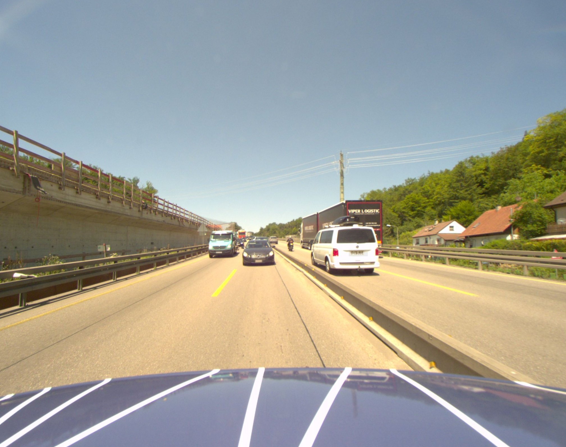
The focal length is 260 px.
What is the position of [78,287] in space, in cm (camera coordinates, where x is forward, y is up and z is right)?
(850, -232, -741)

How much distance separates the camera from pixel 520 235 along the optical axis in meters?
34.0

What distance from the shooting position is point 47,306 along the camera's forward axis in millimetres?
6197

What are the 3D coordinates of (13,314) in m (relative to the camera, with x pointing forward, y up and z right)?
(5.53, -2.20, -6.56)

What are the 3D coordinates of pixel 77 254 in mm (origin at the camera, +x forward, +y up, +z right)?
(13263, -1750, -11505)

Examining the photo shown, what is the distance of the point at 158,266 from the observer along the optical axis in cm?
1593

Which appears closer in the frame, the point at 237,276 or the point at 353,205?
the point at 237,276

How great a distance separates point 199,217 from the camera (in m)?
39.9

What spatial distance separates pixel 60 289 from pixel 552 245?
3663cm

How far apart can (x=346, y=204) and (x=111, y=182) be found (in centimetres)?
1488

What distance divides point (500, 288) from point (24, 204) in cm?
1708

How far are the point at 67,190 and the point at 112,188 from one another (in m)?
3.58

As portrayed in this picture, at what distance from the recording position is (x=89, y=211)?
1293 cm

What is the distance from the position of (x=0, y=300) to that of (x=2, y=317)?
79 cm

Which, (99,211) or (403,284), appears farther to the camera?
(99,211)

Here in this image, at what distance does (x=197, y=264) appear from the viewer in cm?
1657

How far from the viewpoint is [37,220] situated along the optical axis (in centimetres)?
1072

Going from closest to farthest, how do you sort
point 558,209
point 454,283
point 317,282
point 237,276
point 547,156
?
point 317,282, point 454,283, point 237,276, point 558,209, point 547,156

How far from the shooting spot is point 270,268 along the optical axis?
45.8 ft

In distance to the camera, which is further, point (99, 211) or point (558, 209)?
point (558, 209)

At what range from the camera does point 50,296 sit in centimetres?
730

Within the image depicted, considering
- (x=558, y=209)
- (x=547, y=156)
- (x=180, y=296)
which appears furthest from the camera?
(x=547, y=156)

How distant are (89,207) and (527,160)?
90.2 m
